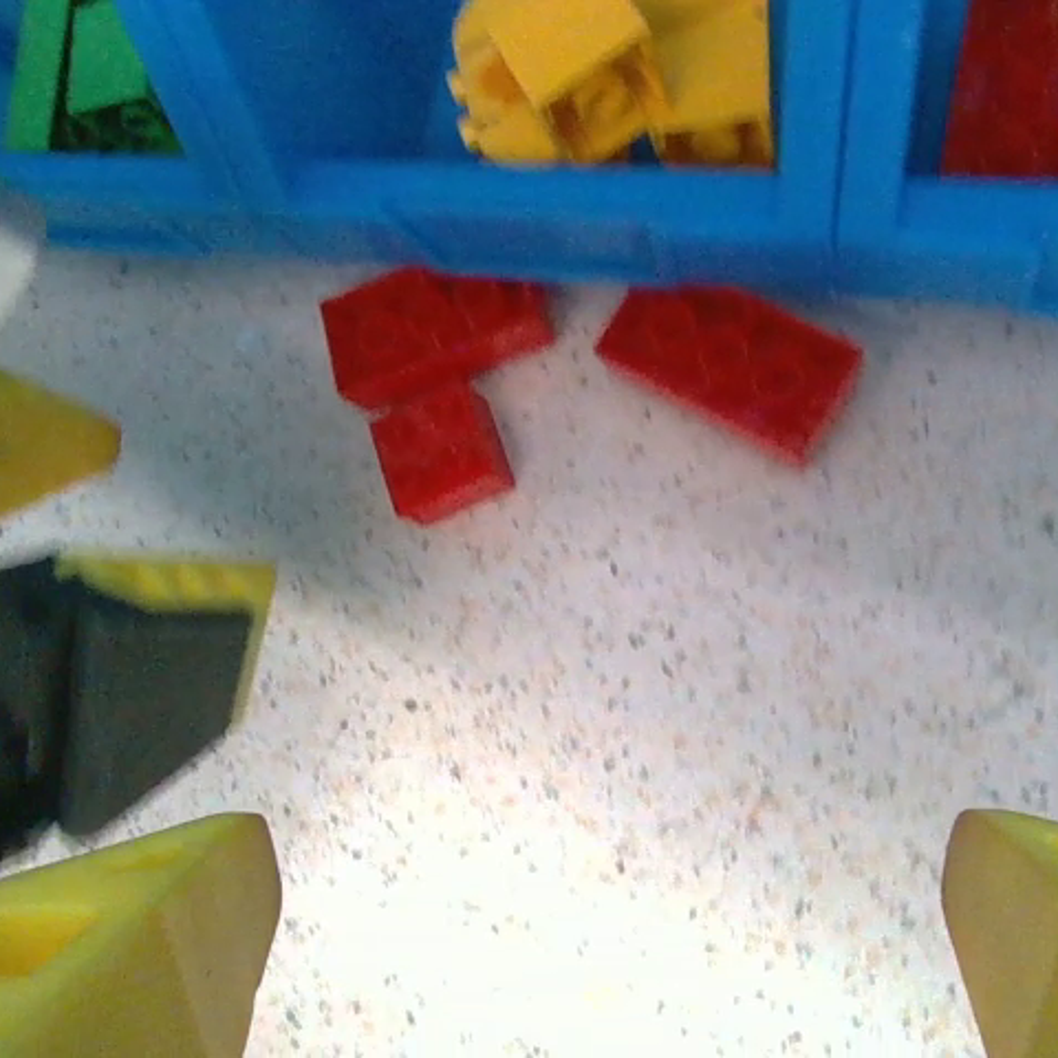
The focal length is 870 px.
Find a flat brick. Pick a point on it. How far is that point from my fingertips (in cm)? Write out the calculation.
Where the fingertips would meet: at (609, 858), depth ≈ 9.3 cm
Flat brick: at (730, 364), depth ≈ 22.5 cm
Ahead = object depth - fingertip depth = 22.5 - 9.3 = 13.2 cm
Right of the fingertips ≈ 3.4 cm
Down from the fingertips ≈ -8.0 cm
Straight-line distance = √(ahead² + right² + down²) = √(13.2² + 3.4² + (-8.0)²) = 15.8 cm
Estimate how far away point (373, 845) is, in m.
0.252
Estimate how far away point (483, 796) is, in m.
0.245
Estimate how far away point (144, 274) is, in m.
0.309
